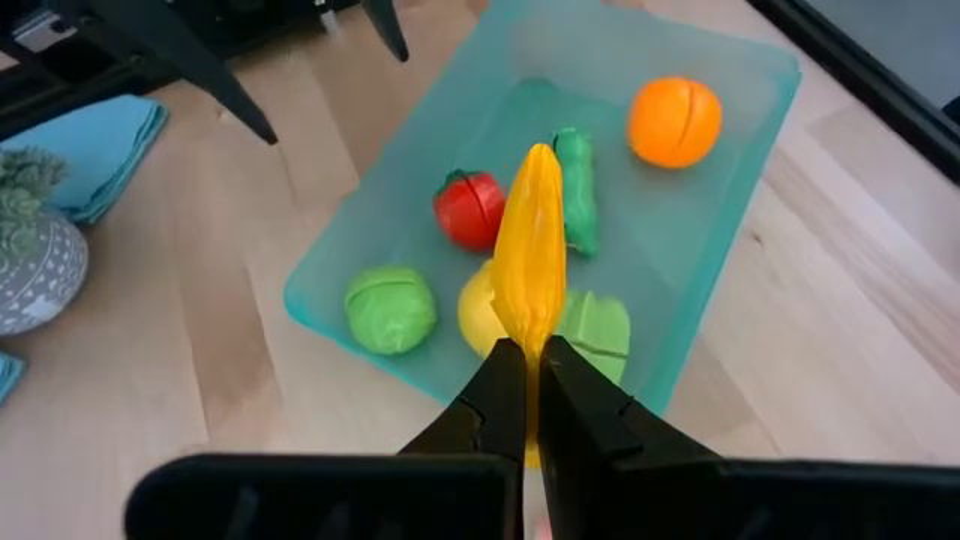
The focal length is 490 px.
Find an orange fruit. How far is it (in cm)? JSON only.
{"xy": [675, 120], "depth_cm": 28.4}
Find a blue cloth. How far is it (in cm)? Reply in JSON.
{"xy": [101, 135], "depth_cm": 37.4}
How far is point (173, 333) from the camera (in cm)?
31.3
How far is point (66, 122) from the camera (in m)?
0.38
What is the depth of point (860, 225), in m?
0.29
